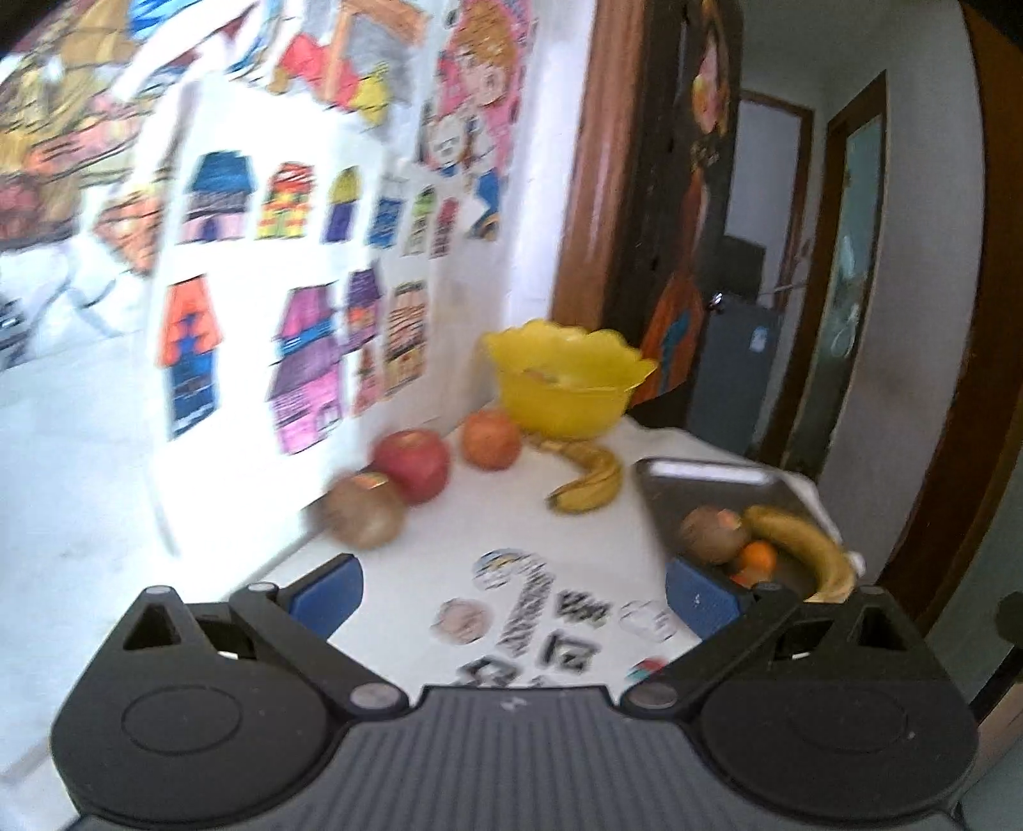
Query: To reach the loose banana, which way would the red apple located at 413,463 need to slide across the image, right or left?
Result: right
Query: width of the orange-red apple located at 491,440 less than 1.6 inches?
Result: No
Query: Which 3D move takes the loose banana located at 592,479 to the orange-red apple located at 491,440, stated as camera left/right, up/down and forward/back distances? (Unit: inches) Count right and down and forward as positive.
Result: (-3.9, -1.5, +1.1)
